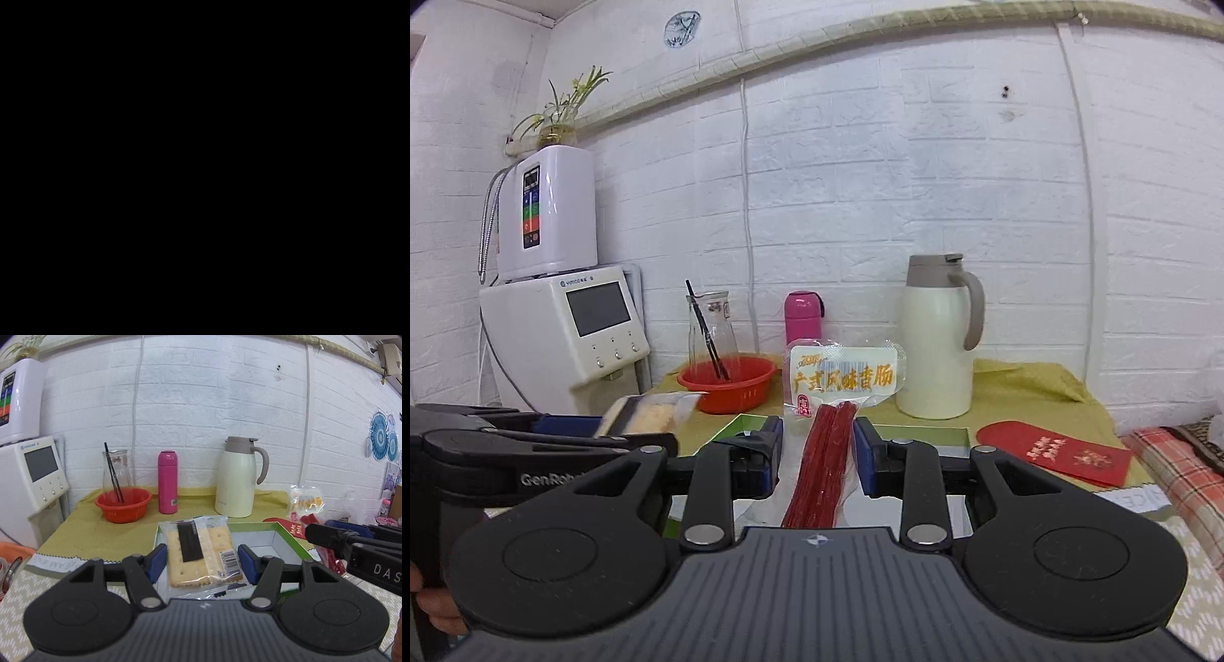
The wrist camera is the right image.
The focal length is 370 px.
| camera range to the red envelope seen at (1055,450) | 42.0 cm |
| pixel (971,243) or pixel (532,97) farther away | Pixel (532,97) |
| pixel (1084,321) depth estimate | 59.2 cm |
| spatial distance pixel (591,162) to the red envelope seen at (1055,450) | 104.2 cm |
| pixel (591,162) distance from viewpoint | 69.7 cm |
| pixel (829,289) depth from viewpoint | 71.4 cm |
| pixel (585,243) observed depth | 71.7 cm |
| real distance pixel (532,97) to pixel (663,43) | 57.6 cm |
